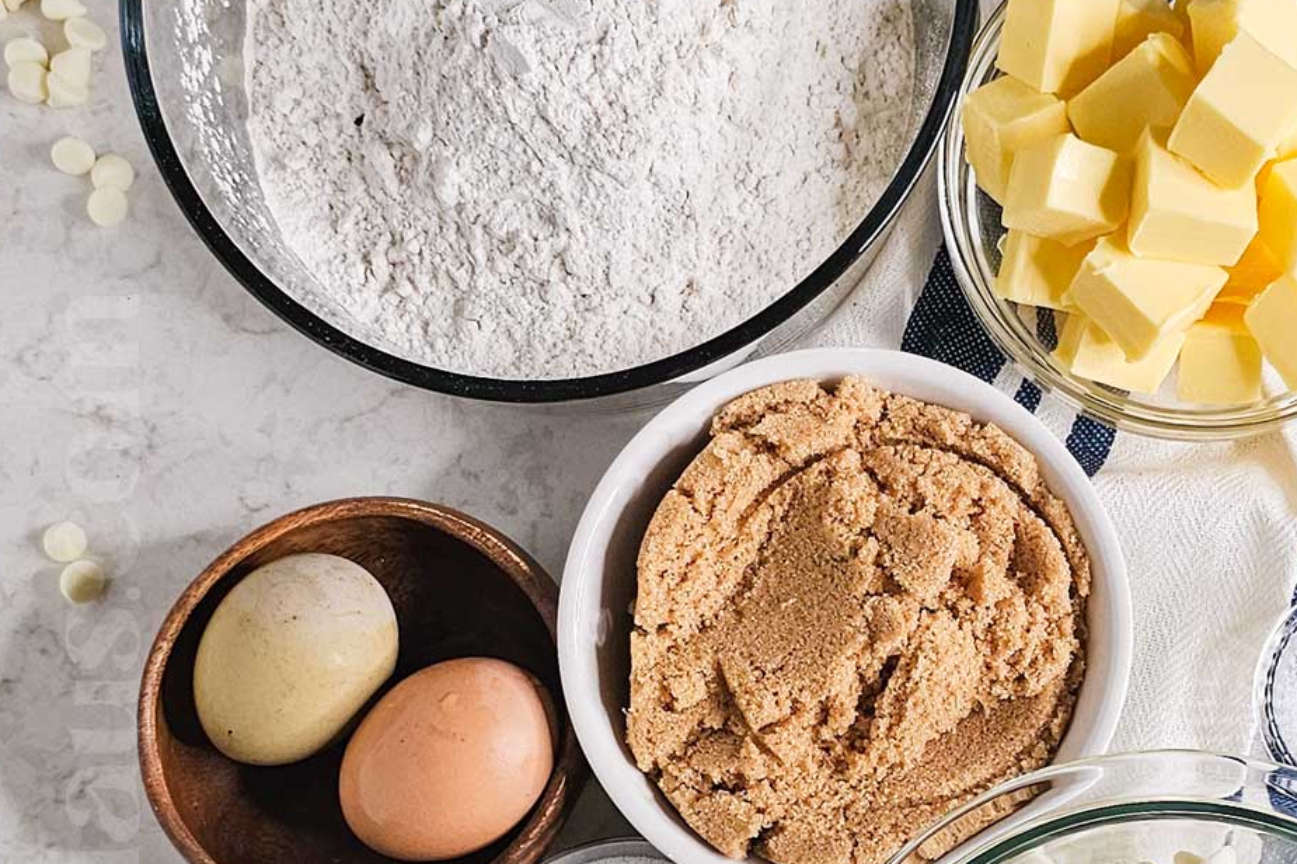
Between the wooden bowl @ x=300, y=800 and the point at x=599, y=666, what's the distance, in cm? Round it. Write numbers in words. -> Nine centimetres.
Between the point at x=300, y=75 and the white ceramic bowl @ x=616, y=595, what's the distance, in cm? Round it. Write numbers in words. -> Sixteen centimetres.
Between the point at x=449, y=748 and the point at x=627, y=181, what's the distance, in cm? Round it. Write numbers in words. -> Fifteen centimetres.
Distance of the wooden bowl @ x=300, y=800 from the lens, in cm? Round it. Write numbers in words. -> Seventy-three centimetres.
